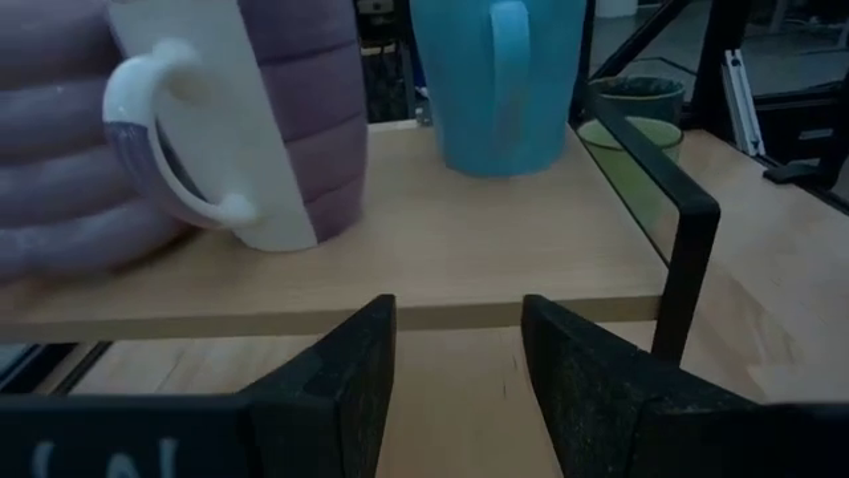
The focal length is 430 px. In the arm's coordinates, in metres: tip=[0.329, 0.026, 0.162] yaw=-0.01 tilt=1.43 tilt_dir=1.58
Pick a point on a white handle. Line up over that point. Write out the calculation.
White handle: pixel (142, 73)
Going straight down, the gripper lands at: (473, 384)
Offset right in the image ≈ -0.082 m
Offset up in the image ≈ 0.040 m
Image right, in the arm's axes = (cos(yaw), sin(yaw)) = (cos(-0.01), sin(-0.01)) = (1.000, -0.010)
Image up, in the arm's axes = (-sin(yaw), cos(yaw)) = (0.010, 1.000)
Move = offset right × image right + offset up × image up = -0.082 × (1.000, -0.010) + 0.040 × (0.010, 1.000) = (-0.082, 0.041) m
Target = tip + move = (0.329, 0.026) + (-0.082, 0.041) = (0.247, 0.067) m
Length of the move = √((-0.082)² + 0.041²) = 0.092 m
Lined up already (within 0.02 m)? 0.092 ≥ 0.02, so no
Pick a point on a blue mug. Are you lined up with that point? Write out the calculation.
Blue mug: pixel (499, 45)
Going straight down, the gripper lands at: (473, 384)
Offset right in the image ≈ 0.026 m
Offset up in the image ≈ 0.103 m
Image right, in the arm's axes = (cos(yaw), sin(yaw)) = (cos(-0.01), sin(-0.01)) = (1.000, -0.010)
Image up, in the arm's axes = (-sin(yaw), cos(yaw)) = (0.010, 1.000)
Move = offset right × image right + offset up × image up = 0.026 × (1.000, -0.010) + 0.103 × (0.010, 1.000) = (0.027, 0.103) m
Target = tip + move = (0.329, 0.026) + (0.027, 0.103) = (0.356, 0.129) m
Length of the move = √(0.027² + 0.103²) = 0.106 m
Lined up (within 0.02 m)? 0.106 ≥ 0.02, so no
